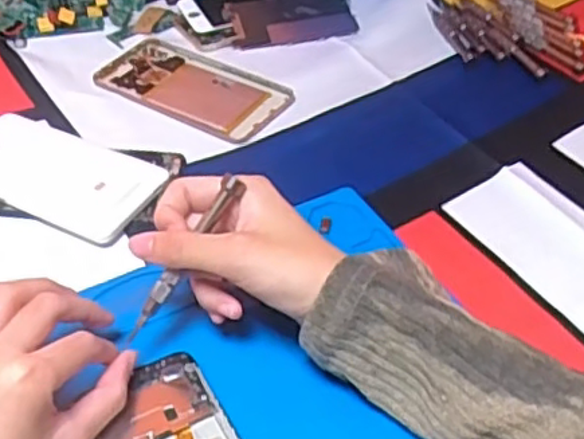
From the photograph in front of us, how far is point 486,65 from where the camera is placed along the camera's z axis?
2.010ft

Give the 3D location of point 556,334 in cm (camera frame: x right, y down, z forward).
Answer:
(14.6, 6.4, 42.5)

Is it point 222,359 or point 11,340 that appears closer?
point 11,340

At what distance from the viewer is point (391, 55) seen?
62.7 centimetres

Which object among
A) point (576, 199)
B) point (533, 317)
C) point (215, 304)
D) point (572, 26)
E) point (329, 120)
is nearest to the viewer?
point (215, 304)

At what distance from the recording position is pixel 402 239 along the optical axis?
479 mm

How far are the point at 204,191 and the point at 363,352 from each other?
0.117 metres

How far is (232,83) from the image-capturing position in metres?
0.596

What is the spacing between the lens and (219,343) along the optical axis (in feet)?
1.363

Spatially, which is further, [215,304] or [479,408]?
[215,304]

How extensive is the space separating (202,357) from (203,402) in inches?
1.16

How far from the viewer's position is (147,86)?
1.979 ft

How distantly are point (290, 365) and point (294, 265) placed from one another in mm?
78

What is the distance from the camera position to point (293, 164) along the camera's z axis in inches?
20.95

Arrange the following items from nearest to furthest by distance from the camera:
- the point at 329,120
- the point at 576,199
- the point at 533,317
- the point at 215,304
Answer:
the point at 215,304 < the point at 533,317 < the point at 576,199 < the point at 329,120

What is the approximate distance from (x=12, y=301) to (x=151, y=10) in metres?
0.412

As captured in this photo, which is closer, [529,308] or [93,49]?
[529,308]

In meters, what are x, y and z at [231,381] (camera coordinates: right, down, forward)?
(-0.032, 0.085, 0.397)

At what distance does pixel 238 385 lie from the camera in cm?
39.6

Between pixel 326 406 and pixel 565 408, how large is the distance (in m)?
0.119

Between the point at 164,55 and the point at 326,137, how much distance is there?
0.169 m

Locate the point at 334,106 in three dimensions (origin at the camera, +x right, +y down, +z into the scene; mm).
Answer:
(33, -86, 583)

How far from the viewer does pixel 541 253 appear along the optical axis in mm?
466
